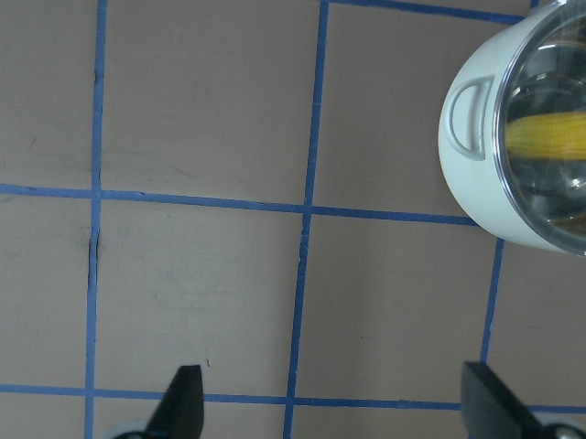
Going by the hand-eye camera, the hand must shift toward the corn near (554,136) up.
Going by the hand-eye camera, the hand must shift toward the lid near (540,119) up.
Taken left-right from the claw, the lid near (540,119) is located 0.233 metres right.
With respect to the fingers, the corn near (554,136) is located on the right.
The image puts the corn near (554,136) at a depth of 0.418 metres.
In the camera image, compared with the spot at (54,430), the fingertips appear higher.
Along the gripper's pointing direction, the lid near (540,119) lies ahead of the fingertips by 0.278 metres.
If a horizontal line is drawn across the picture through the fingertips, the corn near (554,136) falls above it.
